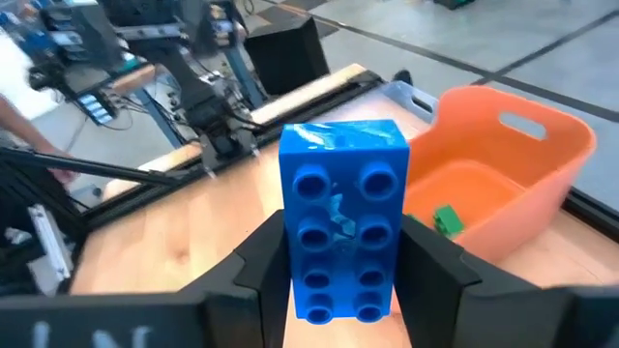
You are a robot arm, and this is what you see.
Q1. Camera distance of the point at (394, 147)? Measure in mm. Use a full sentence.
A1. The camera sees the point at (394, 147) at a depth of 76 mm.

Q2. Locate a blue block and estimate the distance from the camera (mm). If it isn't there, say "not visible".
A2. (343, 227), 86 mm

